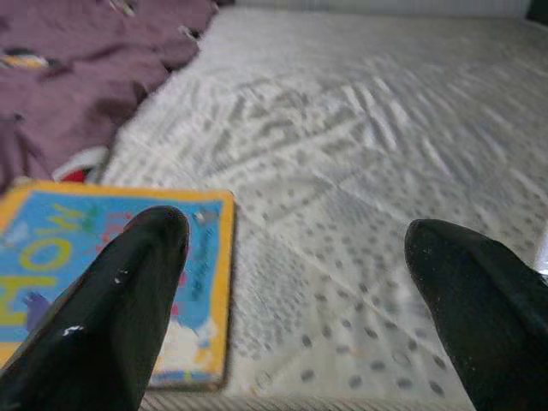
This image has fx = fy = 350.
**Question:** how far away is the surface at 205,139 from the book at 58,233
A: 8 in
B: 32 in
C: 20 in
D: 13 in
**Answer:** A

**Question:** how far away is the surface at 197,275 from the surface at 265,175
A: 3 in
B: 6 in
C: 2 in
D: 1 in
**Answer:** B

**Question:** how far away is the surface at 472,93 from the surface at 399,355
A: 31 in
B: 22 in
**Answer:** B

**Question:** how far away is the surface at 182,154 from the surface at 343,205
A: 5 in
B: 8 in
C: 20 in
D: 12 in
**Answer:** B

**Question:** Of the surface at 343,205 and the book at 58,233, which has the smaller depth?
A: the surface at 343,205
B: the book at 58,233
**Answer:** B

